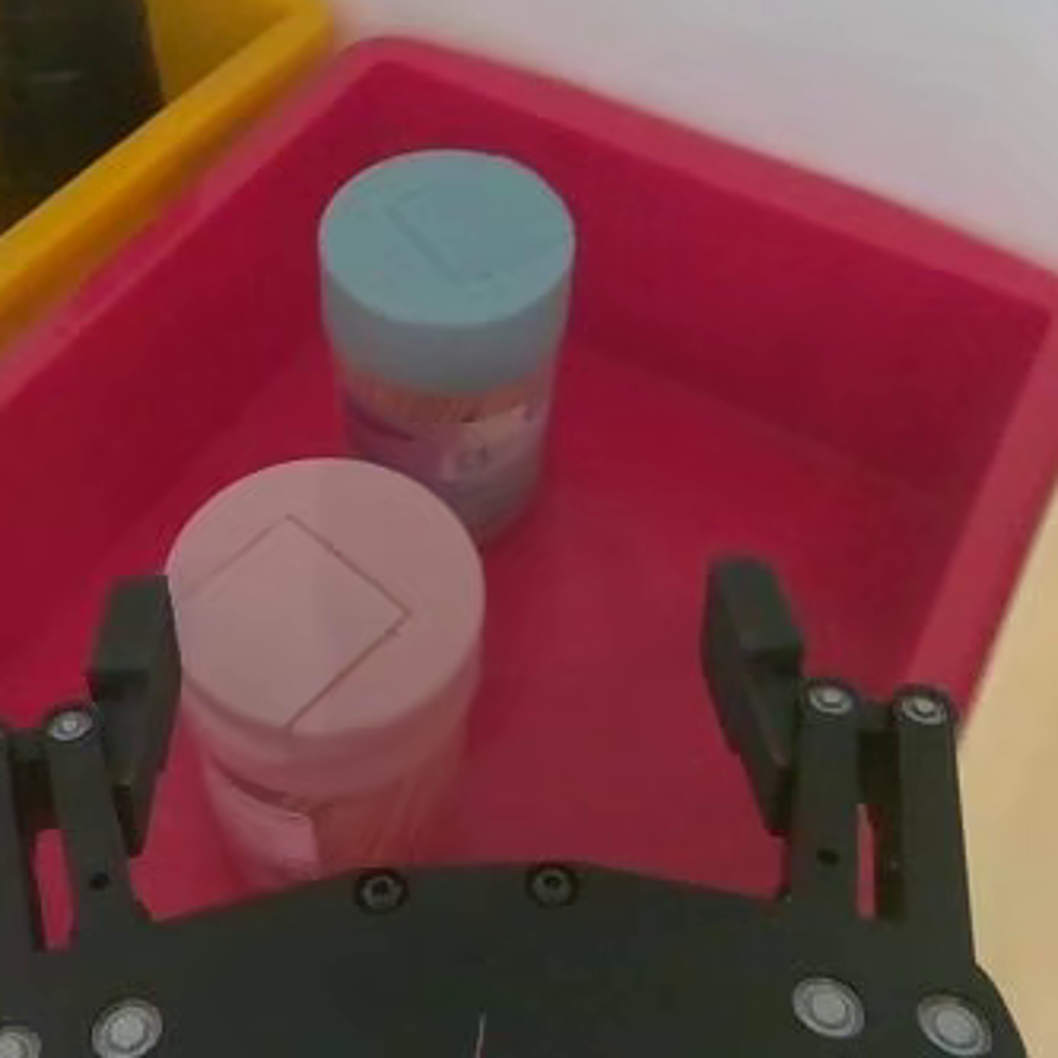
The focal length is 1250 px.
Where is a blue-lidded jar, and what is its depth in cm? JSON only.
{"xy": [443, 243], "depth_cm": 23.6}
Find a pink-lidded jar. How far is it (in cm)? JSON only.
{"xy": [325, 579], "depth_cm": 18.8}
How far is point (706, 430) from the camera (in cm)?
30.3
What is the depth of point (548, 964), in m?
0.107
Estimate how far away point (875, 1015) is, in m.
0.101
